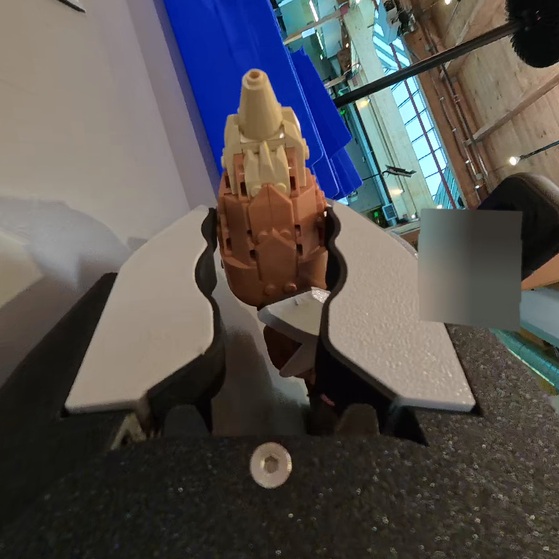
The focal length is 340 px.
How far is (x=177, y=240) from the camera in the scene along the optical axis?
0.337ft

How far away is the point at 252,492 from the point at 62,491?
2.6 cm

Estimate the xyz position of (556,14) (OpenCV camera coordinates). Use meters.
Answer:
(1.032, -0.995, 1.162)

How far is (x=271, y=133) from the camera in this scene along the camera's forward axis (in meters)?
0.11

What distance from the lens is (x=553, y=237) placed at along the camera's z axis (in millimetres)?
174

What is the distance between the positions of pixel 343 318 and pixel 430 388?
2.2 cm

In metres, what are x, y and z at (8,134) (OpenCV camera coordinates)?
(-0.102, -0.055, 0.118)

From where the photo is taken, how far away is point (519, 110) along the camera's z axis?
4057mm

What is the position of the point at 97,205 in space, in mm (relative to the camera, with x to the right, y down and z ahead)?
(-86, -36, 154)

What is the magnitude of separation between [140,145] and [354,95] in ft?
4.94

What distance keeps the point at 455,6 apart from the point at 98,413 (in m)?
6.29

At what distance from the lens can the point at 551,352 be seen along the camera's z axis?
4.23 metres

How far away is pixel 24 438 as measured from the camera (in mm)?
60

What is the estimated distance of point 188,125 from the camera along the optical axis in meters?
0.29

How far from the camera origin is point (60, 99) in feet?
0.48

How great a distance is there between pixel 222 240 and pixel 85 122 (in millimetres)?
103

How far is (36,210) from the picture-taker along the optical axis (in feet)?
0.40
